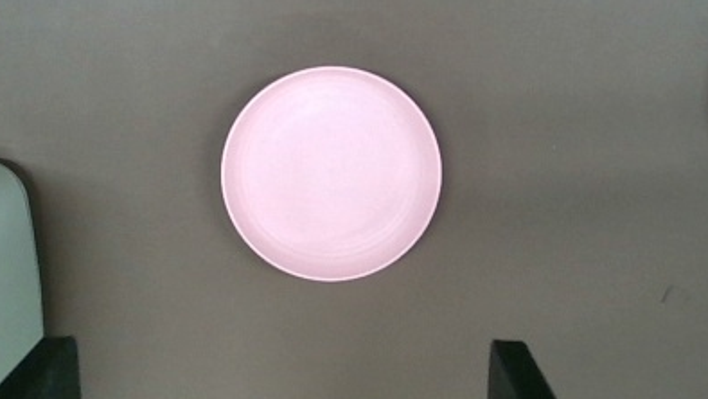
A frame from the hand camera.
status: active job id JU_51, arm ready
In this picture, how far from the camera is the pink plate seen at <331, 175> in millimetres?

648 millimetres

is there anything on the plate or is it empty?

the plate is empty.

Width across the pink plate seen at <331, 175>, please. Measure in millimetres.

201 millimetres

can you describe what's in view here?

a round pink plate sits on a plain grey-brown surface. part of a pale green object with a rounded corner shows at the left edge. two dark gripper fingers poke in from the bottom.

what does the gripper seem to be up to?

it seems to be hovering over the surface near a plate without holding anything, though the exact task isn't clear.

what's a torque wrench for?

it's for tightening bolts or nuts to a specific torque.

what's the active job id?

the active job id is JU_51.

